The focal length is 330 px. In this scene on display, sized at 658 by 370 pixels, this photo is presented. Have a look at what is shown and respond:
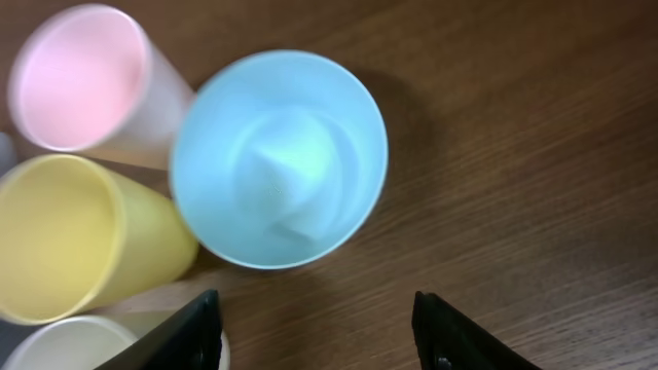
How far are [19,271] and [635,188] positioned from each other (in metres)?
0.330

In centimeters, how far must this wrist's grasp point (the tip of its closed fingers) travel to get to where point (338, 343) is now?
11.8

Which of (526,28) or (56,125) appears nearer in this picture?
(56,125)

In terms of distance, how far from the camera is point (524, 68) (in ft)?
0.700

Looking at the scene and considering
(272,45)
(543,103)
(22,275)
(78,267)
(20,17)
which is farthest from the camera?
(20,17)

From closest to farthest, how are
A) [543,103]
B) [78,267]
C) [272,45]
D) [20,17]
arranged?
[78,267]
[543,103]
[272,45]
[20,17]

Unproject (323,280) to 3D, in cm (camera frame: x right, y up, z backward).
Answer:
(-0.2, -5.9, -20.5)

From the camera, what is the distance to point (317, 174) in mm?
219

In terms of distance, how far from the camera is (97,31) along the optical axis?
181mm

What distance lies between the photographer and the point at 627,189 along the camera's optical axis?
0.620 ft

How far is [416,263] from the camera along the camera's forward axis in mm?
198

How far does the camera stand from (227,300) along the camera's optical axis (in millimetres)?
211

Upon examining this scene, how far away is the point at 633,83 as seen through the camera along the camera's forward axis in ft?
0.658

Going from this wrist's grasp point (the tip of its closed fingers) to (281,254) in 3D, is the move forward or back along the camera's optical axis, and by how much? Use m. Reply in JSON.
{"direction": "forward", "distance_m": 0.098}

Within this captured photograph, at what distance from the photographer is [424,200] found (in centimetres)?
20.6

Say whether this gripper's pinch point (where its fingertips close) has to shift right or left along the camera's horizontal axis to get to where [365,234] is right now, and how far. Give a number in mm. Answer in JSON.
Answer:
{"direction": "right", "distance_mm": 25}

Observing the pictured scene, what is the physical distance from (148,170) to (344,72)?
0.523 feet

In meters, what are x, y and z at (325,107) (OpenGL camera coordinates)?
(0.000, 0.050, -0.217)

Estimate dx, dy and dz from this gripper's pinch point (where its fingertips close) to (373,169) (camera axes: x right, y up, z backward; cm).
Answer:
(2.7, 4.3, -9.3)

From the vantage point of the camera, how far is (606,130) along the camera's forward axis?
0.197 metres

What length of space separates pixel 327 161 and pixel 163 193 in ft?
0.387

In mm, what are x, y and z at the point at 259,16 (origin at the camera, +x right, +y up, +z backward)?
(-51, 128, -254)

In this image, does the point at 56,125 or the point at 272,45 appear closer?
the point at 56,125

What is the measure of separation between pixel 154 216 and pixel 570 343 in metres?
0.231

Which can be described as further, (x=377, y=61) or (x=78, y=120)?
(x=377, y=61)

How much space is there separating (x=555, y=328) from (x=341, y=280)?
0.393 ft

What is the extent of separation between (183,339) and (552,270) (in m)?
0.197
